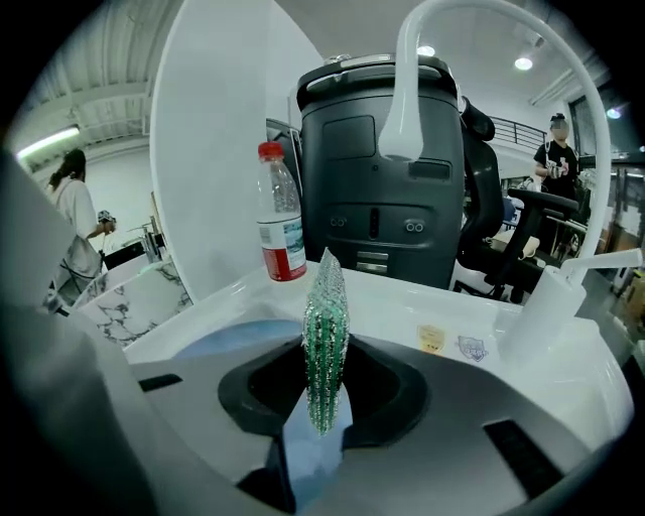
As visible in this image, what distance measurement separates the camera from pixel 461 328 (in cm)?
14.7

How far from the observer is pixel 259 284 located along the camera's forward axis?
26.1 cm

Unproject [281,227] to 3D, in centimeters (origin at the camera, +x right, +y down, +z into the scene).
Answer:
(-5.7, -4.0, 19.1)

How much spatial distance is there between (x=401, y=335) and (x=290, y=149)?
2.979 ft

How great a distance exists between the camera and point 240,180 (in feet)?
0.901

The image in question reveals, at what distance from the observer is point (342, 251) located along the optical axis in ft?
1.679

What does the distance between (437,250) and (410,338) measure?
354 mm

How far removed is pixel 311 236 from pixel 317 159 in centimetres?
26.4

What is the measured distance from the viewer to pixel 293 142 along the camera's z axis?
70.3 centimetres

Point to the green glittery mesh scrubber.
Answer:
(325, 321)

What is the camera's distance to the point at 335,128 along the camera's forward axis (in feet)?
1.226

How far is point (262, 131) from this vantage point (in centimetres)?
28.0

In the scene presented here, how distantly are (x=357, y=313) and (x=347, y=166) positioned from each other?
1.321ft

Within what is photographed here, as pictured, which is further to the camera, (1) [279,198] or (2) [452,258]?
(2) [452,258]

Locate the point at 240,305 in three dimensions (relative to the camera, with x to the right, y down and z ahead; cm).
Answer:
(-13.7, 7.7, 21.9)

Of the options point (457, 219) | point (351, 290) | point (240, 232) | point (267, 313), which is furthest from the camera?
point (457, 219)

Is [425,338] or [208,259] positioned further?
[208,259]

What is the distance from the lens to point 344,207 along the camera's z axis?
17.97 inches
